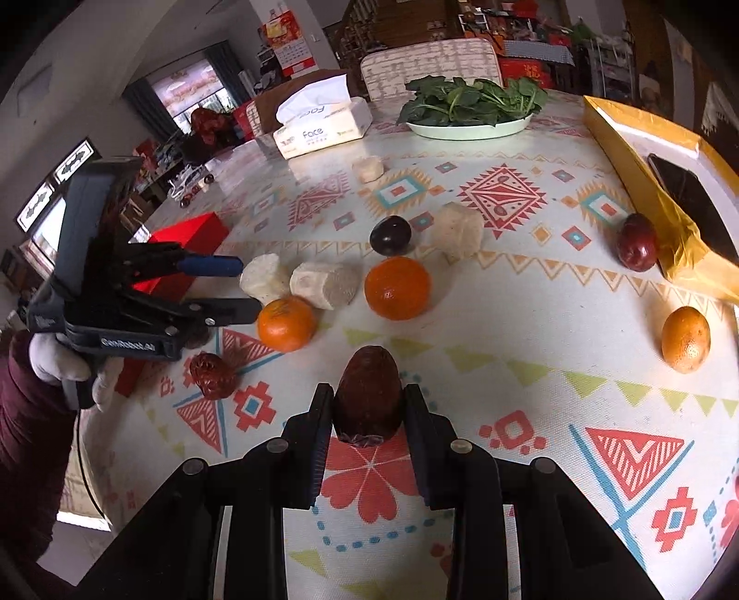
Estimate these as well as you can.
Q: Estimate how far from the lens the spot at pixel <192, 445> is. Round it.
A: 15 centimeters.
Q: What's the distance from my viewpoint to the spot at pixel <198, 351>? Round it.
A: 21 centimeters.
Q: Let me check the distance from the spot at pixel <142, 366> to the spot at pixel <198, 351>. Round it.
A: 10 centimeters.
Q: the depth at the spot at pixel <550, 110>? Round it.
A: 27 centimeters.
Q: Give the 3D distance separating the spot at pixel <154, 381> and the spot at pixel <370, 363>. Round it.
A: 22 centimeters.
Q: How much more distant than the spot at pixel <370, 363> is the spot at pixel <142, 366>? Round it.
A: 11 centimeters.
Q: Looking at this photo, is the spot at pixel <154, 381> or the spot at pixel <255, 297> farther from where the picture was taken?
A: The spot at pixel <154, 381>.
